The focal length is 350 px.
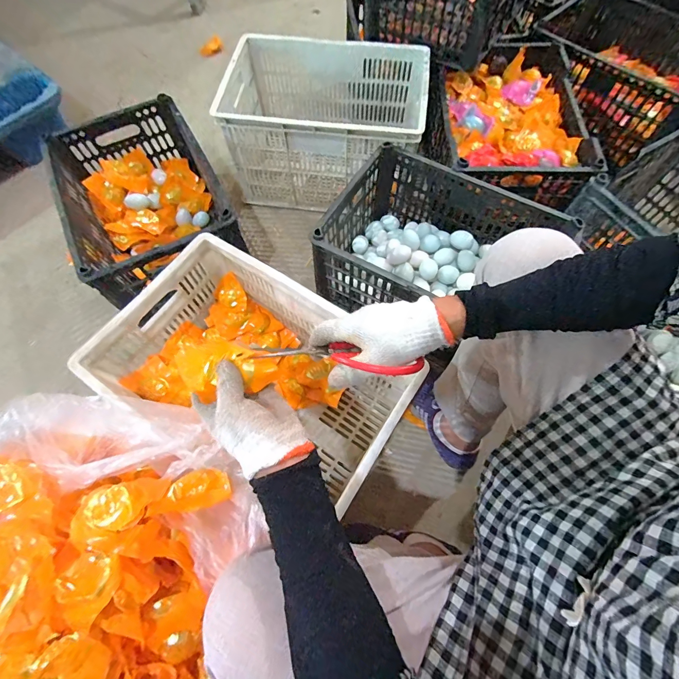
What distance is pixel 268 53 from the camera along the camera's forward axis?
0.907 metres

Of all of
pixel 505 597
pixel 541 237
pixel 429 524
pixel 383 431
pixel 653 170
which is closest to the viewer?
pixel 505 597

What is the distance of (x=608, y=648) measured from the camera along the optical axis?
7.94 inches

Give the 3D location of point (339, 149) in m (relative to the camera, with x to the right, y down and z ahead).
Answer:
(-0.001, -0.443, 0.813)

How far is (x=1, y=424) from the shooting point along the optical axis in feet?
1.364

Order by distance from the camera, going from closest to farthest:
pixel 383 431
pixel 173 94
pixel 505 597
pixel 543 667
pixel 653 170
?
pixel 543 667
pixel 505 597
pixel 383 431
pixel 653 170
pixel 173 94

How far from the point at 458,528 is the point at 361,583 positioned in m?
0.444

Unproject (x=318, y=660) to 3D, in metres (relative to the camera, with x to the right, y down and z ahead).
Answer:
(-0.015, 0.235, 0.255)

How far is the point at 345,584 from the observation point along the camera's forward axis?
285 mm

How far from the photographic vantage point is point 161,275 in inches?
23.98

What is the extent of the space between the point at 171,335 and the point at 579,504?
675 millimetres

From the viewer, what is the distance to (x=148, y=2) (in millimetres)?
1407

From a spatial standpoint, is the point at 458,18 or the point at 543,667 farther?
the point at 458,18

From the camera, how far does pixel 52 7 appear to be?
1325 millimetres

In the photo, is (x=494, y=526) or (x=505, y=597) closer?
(x=505, y=597)

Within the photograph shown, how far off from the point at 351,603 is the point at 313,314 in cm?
41.8

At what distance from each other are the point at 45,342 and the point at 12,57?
0.880 metres

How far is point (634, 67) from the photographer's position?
0.940m

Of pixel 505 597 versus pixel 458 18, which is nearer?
pixel 505 597

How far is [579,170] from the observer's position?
71.4 cm

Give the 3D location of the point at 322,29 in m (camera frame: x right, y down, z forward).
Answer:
(-0.071, -1.285, 1.445)

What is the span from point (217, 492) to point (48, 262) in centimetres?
90.3

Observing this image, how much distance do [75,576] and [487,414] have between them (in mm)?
561
